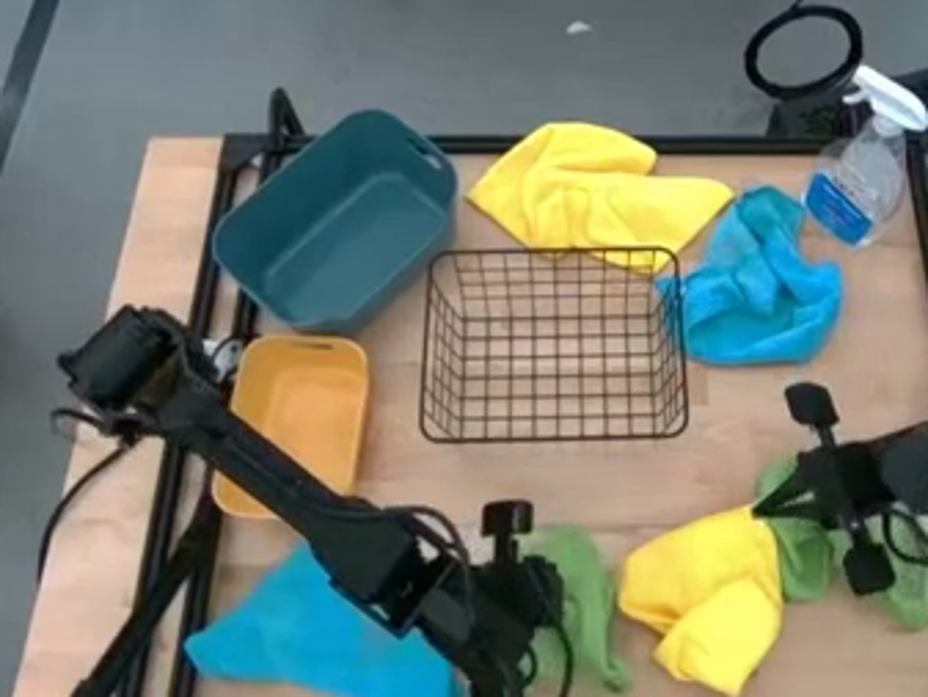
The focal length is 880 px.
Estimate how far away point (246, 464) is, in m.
0.651
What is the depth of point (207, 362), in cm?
93.6
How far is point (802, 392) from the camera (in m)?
0.777
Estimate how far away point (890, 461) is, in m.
0.729
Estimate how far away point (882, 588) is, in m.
0.716
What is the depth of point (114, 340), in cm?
66.3
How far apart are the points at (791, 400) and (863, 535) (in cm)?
12.7
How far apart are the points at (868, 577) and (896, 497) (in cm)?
7.0
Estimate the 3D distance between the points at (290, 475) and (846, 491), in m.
0.429
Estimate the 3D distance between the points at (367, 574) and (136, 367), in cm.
23.7
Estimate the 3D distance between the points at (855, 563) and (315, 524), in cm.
43.5
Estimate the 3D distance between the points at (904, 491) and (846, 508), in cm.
6.3
